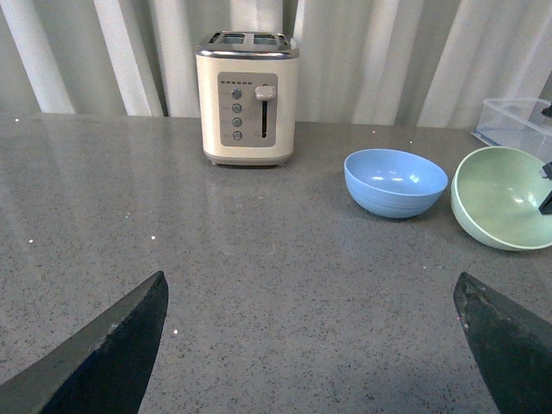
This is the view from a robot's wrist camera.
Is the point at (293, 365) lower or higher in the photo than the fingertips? Lower.
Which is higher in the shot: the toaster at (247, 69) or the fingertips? The toaster at (247, 69).
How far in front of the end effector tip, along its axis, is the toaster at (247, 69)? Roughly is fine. About 17 in.
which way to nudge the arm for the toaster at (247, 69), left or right Left.
